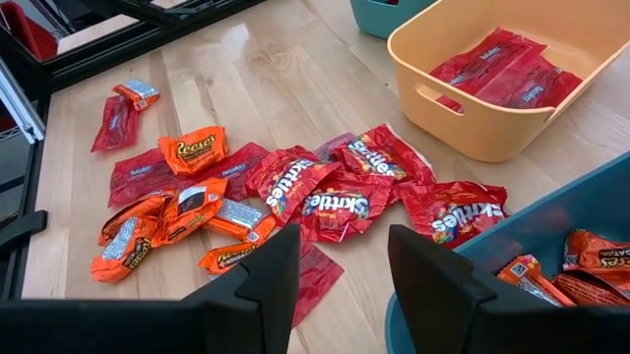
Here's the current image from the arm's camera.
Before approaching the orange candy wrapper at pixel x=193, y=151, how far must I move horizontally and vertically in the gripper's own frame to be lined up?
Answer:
The gripper should go 0.141 meters left and 0.036 meters down.
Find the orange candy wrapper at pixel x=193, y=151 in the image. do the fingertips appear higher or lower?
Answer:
In the image, the fingertips appear lower than the orange candy wrapper at pixel x=193, y=151.
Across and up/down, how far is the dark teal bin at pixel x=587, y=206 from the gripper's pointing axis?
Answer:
To line the gripper up with the dark teal bin at pixel x=587, y=206 in its own frame, it should move 0.160 meters right and 0.031 meters down.
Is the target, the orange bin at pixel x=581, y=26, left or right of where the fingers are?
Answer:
Looks like right.
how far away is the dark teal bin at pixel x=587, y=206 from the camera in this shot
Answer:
I'd estimate 0.200 meters.
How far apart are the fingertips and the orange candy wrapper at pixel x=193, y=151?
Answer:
0.273 meters, roughly.
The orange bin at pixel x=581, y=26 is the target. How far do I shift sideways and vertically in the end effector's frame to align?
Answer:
The sideways and vertical offset from the gripper's axis to the orange bin at pixel x=581, y=26 is 0.247 meters right and 0.087 meters up.
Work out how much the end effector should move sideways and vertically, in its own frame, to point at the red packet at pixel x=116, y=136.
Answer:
To line the gripper up with the red packet at pixel x=116, y=136 in its own frame, it should move 0.265 meters left and 0.035 meters down.
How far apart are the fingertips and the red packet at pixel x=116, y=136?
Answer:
My estimate: 0.402 meters.
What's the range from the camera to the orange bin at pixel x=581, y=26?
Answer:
Close to 0.310 meters.
